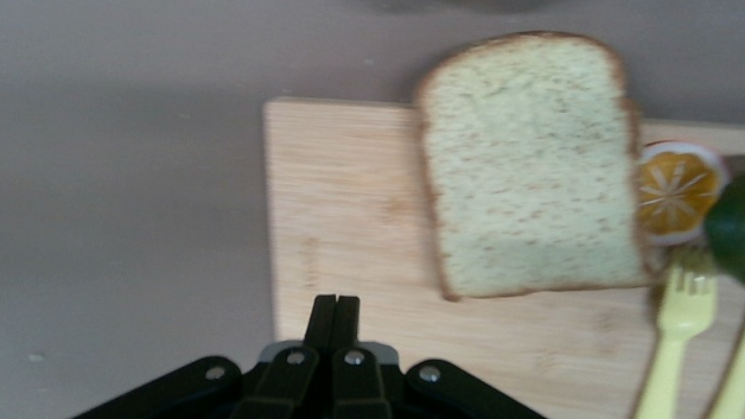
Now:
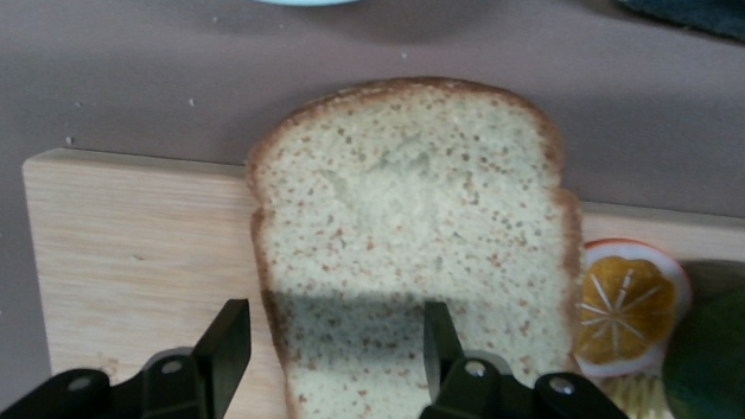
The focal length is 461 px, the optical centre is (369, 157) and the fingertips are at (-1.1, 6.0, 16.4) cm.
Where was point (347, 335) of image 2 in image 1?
[479, 206]
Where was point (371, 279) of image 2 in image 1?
[494, 166]
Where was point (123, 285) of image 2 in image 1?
[325, 184]
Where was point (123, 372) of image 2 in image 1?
[320, 245]
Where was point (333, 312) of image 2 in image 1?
[469, 190]
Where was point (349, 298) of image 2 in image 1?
[480, 180]
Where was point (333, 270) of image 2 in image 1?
[469, 160]
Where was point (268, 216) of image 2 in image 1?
[427, 126]
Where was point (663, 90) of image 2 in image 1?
[703, 33]
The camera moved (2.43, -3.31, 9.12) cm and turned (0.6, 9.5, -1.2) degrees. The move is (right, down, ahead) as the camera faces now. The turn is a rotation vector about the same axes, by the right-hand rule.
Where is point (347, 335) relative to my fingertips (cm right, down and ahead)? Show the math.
Same point in image 1: (479, 206)
Lens distortion: small
Without the rotation = (479, 206) rotated by (-0.6, -9.5, 1.2) degrees = (400, 211)
Disparity in y = 211 − 335 = -124 px
Pixels from centre = 211 − 157 = 54 px
Depth = (focal length × move down − pixels from centre × move ahead) ÷ disparity = (461 × (-3.31) − 54 × 9.12) ÷ (-124) = (-1525.91 − 492.48) ÷ (-124) = -2018.39 ÷ (-124) = 16.3 cm
Right of the camera = (x − centre x) × depth ÷ focal length = (347 − 369) × 16.3 ÷ 461 = -0.8 cm
Down from the camera = (y − centre y) × depth ÷ focal length = (335 − 157) × 16.3 ÷ 461 = 6.3 cm
From the fingertips = (right, down, depth) − fingertips = (-0.8, 6.3, 16.3) − (-1.1, 6.0, 16.4) = (0.3, 0.3, -0.1) cm
Between the fingers? yes
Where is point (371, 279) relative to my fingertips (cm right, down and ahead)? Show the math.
Same point in image 1: (494, 166)
Lens distortion: small
Without the rotation = (494, 166) rotated by (-0.6, -9.5, 1.2) degrees = (415, 172)
Disparity in y = 172 − 279 = -107 px
Pixels from centre = 172 − 157 = 15 px
Depth = (focal length × move down − pixels from centre × move ahead) ÷ disparity = (461 × (-3.31) − 15 × 9.12) ÷ (-107) = (-1525.91 − 136.8) ÷ (-107) = -1662.71 ÷ (-107) = 15.5 cm
Right of the camera = (x − centre x) × depth ÷ focal length = (371 − 369) × 15.5 ÷ 461 = 0.1 cm
Down from the camera = (y − centre y) × depth ÷ focal length = (279 − 157) × 15.5 ÷ 461 = 4.1 cm
From the fingertips = (right, down, depth) − fingertips = (0.1, 4.1, 15.5) − (-1.1, 6.0, 16.4) = (1.2, -1.9, -0.9) cm
Between the fingers? no
